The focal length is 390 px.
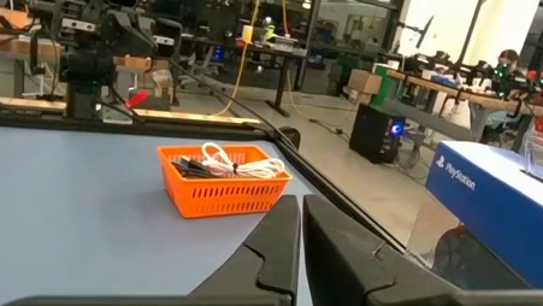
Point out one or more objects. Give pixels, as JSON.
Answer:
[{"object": "white cable", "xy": [246, 169]}]

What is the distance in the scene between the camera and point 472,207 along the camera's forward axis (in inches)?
9.79

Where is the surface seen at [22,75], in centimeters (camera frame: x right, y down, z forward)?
(-106.6, -33.3, 168.8)

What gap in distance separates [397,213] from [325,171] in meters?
0.68

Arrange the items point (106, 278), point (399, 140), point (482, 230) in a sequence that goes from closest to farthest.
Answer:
point (482, 230), point (106, 278), point (399, 140)

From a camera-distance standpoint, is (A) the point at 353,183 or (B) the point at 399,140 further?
(B) the point at 399,140

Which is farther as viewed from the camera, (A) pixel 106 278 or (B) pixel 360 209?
(B) pixel 360 209

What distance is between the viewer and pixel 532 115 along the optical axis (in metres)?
2.86

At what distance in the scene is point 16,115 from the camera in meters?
0.65

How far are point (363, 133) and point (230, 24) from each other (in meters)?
1.69

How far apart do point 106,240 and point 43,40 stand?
1433 mm

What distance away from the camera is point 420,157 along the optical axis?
3.65m

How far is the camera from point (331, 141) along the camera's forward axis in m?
3.84

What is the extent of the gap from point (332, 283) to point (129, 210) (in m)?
0.43

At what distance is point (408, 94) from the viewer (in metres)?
3.76

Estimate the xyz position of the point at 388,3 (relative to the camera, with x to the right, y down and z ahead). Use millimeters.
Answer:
(1458, -1871, 4934)

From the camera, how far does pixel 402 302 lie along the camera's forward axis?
0.05m

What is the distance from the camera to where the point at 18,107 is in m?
0.70
